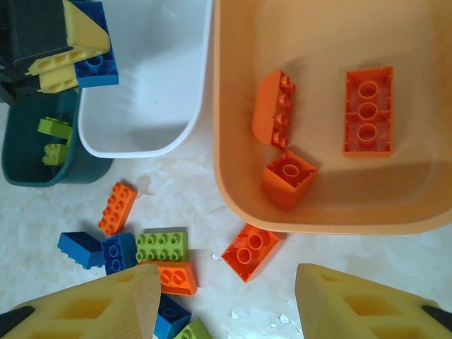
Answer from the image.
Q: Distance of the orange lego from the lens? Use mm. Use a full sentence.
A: From where the picture was taken, the orange lego is about 232mm away.
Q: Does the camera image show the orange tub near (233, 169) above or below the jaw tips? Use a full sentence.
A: The orange tub near (233, 169) appears above the jaw tips in the camera image.
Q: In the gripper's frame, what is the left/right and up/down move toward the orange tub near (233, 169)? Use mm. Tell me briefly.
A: Shift 6mm right and 21mm down.
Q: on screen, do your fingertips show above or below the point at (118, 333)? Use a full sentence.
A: The fingertips appear above the point at (118, 333) in the photo.
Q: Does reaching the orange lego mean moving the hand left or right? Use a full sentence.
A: Aligning the TCP with the orange lego requires a shift to the right.
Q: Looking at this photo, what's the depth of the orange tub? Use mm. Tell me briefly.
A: The orange tub is at a depth of 219mm.
